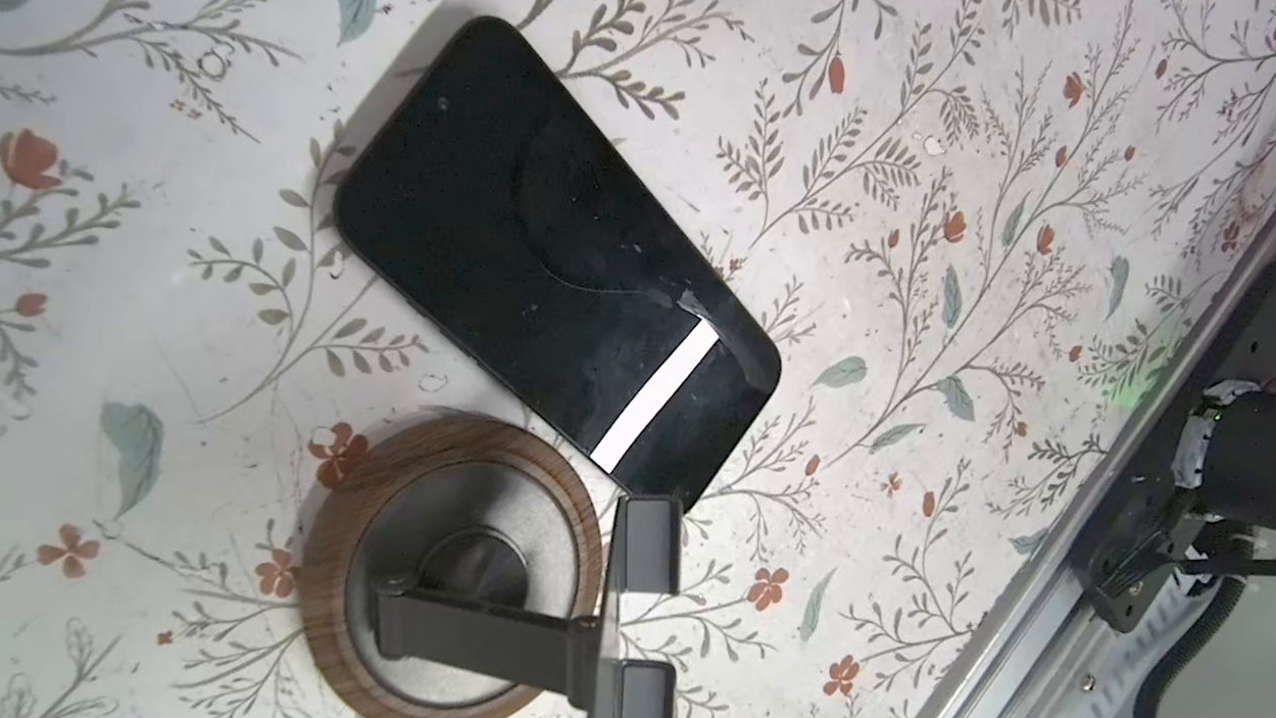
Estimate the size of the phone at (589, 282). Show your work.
Real span ≈ 14.4 cm
Edges: (400, 108), (746, 427)
Span in pixels = √((746 - 400)² + (427 - 108)²) = 471 px
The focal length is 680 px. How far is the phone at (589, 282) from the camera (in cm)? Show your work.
Depth = focal length · real span / span in pixels = 680 · 14.4 / 471 = 20.8 cm
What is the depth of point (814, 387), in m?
0.262
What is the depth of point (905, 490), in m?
0.294
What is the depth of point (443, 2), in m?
0.185
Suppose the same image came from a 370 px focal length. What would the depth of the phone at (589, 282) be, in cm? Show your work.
Depth = focal length · real span / span in pixels = 370 · 14.4 / 471 = 11.3 cm
